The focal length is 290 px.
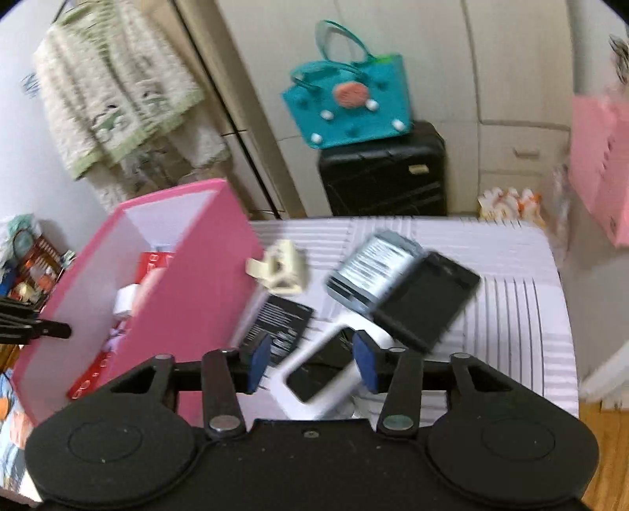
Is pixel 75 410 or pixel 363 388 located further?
pixel 363 388

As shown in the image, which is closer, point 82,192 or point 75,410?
point 75,410

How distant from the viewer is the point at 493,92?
630mm

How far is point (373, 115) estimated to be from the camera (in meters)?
0.68

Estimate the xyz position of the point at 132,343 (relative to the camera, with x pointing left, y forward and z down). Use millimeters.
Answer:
(125, 176, 50)

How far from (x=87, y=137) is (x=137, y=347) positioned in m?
0.91

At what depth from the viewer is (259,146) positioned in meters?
1.19

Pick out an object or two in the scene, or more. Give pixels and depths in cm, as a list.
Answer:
- dark screen (319, 374): 22.0 cm
- black flat block (429, 299): 23.9 cm
- grey labelled pack (374, 267): 28.6 cm

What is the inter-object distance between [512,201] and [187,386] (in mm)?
1111

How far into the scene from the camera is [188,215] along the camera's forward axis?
33.2 centimetres

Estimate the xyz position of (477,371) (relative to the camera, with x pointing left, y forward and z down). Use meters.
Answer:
(-0.052, 0.077, 0.031)

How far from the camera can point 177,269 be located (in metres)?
0.22

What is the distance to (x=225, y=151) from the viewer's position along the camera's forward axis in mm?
1212

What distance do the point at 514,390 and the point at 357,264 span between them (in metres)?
0.24

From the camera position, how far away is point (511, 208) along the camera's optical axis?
0.84 metres

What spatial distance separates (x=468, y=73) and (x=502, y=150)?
29.1cm

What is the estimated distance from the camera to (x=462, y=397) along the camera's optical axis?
6.3cm

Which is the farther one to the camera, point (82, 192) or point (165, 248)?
point (82, 192)
